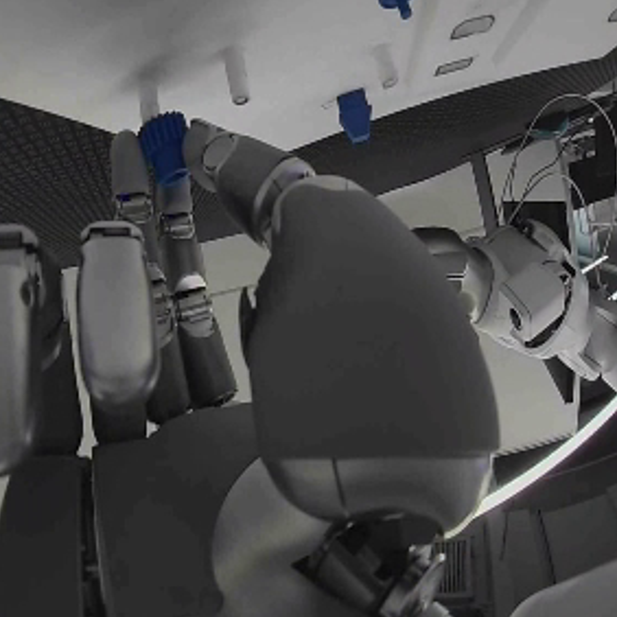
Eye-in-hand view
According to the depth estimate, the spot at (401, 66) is 149 millimeters from the camera.
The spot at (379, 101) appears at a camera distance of 197 millimeters.
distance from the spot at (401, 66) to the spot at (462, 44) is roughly 39 millimeters
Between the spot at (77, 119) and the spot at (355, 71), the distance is 149 millimeters.
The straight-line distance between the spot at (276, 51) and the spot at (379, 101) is 116 millimeters.
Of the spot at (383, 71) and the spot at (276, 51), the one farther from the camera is the spot at (383, 71).
